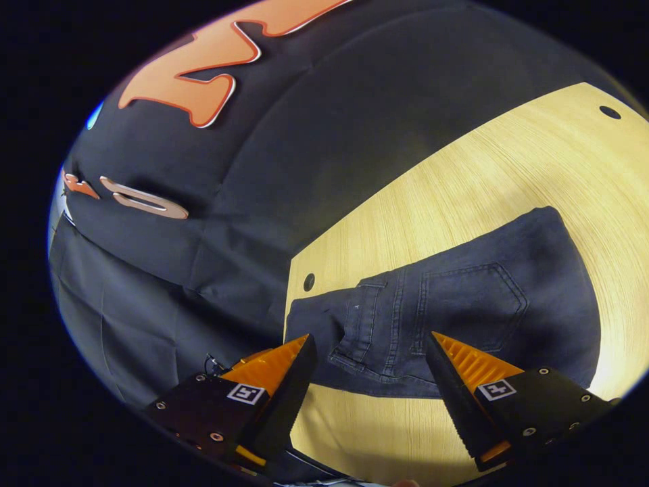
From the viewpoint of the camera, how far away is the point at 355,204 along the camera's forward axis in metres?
0.491

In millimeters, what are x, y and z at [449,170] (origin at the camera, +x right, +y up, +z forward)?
(210, 149, 310)

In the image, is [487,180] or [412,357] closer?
[412,357]

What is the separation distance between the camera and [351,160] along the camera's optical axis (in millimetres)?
374

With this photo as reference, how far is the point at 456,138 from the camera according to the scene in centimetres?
31.4

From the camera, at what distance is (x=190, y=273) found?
27.72 inches

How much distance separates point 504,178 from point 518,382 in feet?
0.984

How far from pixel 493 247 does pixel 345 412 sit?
1.284 ft

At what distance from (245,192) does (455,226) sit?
1.327ft

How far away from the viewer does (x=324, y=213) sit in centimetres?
51.3

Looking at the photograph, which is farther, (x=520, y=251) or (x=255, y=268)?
(x=255, y=268)

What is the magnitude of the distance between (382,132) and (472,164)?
0.165 m

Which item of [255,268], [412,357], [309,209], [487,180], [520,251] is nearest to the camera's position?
[520,251]

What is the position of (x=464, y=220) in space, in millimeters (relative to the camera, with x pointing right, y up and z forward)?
(194, 39, 256)

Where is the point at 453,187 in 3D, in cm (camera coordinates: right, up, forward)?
(20.3, 10.7, 29.1)

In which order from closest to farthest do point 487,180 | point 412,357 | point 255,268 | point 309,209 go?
point 412,357 < point 487,180 < point 309,209 < point 255,268

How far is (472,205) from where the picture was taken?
9.84 inches

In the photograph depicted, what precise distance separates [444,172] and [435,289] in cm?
24.3

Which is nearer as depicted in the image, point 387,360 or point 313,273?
point 387,360

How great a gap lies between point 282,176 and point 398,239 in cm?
25.7

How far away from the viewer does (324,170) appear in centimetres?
39.3

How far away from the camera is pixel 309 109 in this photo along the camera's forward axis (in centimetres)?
27.7

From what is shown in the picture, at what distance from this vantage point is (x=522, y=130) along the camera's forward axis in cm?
19.3
